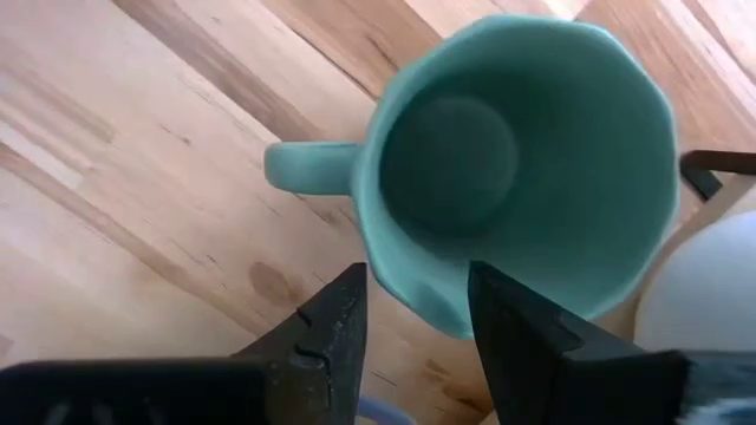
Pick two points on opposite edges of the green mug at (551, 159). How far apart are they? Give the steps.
Actual span ~ 8.8 cm
Endpoints: (372, 269), (662, 92)
Span in the image = sqrt((662 - 372)**2 + (269 - 92)**2) = 340 px
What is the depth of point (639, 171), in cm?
11.4
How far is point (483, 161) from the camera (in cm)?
18.5
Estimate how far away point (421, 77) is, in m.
0.103
